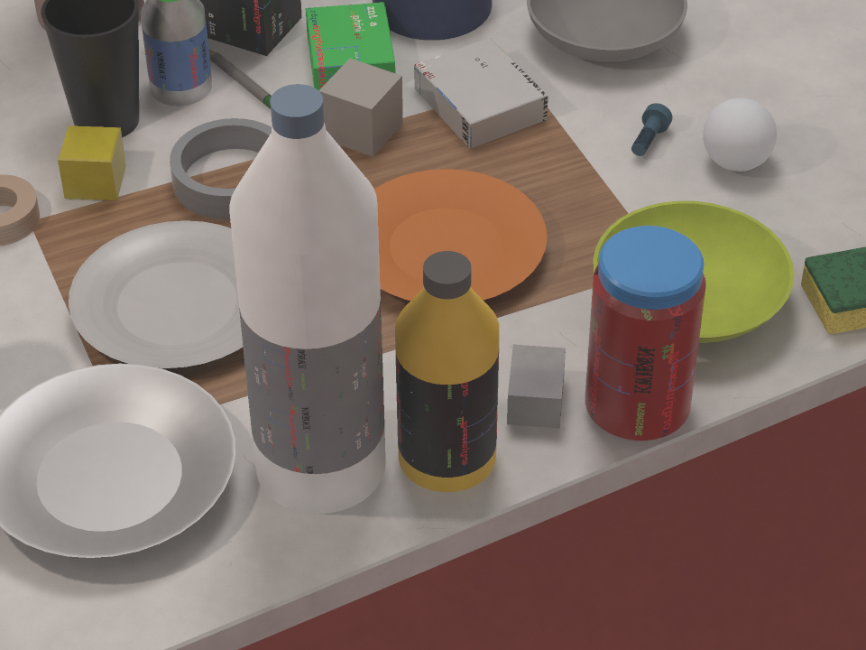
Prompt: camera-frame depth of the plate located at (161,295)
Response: About 4.8 feet.

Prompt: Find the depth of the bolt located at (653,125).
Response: About 5.2 feet.

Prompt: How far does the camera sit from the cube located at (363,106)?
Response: About 5.1 feet.

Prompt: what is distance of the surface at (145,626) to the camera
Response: About 4.2 feet.

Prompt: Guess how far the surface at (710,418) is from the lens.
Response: About 4.6 feet.

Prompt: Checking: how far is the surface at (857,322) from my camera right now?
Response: About 4.7 feet.

